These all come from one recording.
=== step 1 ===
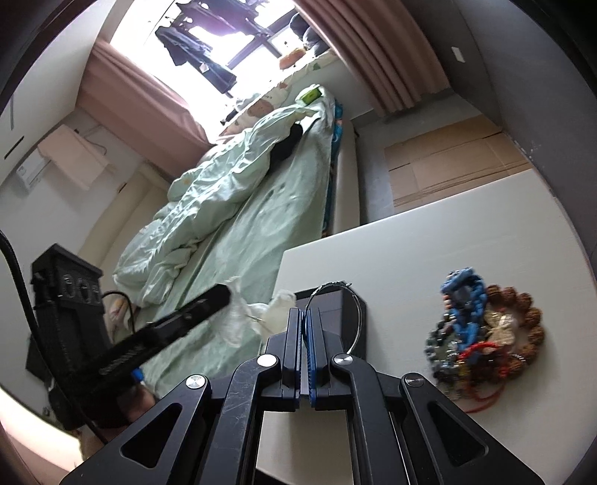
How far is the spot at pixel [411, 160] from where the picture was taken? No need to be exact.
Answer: About 99 centimetres
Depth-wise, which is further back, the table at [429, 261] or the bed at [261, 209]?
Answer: The bed
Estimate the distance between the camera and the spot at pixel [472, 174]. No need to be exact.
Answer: About 70 centimetres
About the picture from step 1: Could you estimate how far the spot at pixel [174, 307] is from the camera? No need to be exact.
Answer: About 64 centimetres
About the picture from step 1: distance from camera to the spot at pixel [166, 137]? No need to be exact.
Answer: About 163 centimetres
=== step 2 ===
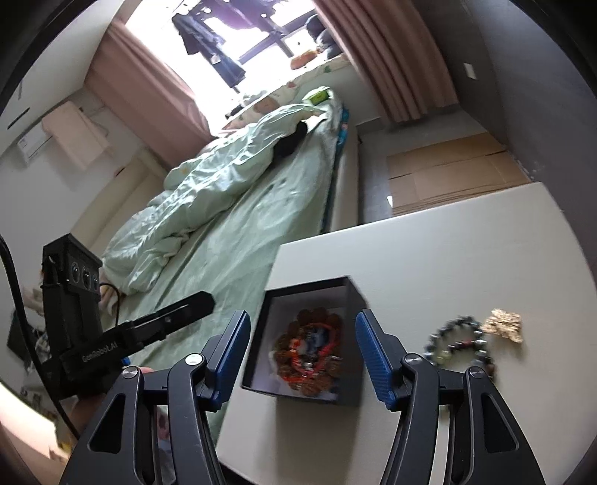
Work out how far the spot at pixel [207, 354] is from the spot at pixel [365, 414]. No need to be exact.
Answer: About 16 centimetres
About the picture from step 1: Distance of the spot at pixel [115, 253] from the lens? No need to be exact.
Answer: About 160 centimetres
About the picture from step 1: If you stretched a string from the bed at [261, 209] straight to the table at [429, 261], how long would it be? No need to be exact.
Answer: About 49 centimetres
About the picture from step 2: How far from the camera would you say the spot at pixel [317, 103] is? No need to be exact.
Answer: About 106 centimetres
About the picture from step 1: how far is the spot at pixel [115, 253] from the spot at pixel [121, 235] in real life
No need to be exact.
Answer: About 20 centimetres
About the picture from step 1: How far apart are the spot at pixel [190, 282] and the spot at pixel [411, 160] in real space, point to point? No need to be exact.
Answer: About 111 centimetres
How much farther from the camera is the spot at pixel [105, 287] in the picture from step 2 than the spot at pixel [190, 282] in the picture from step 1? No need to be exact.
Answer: 32 centimetres
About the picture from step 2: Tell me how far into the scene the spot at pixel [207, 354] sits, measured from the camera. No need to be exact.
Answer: About 8 centimetres
